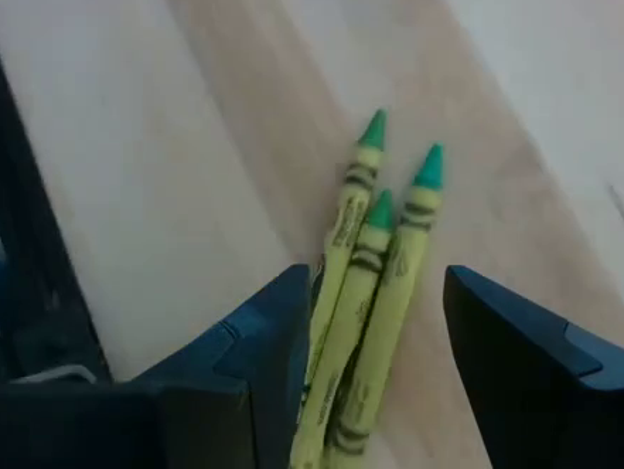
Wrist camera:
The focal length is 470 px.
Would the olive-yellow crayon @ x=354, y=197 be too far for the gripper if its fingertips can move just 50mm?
Nope.
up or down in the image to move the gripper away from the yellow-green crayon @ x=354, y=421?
up
